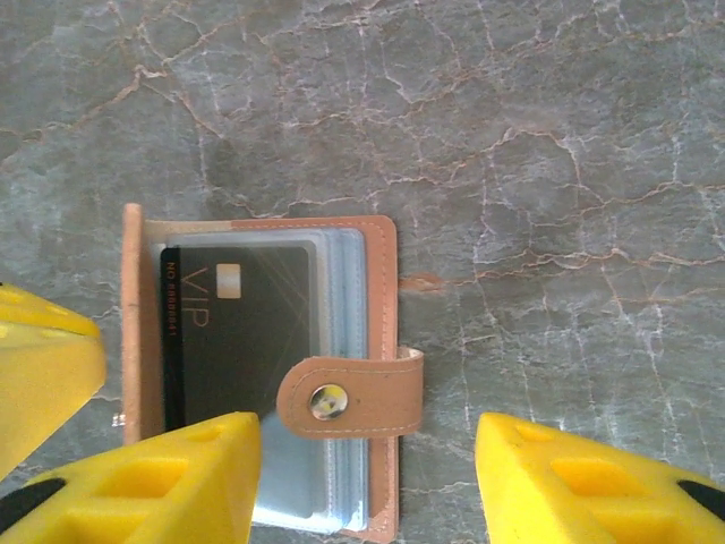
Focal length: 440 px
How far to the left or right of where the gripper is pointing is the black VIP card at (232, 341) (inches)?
1.7 in to the left to line up with the black VIP card at (232, 341).
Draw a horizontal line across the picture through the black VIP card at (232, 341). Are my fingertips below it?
Yes.
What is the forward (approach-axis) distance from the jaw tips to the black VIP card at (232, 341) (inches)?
1.9 in ahead.
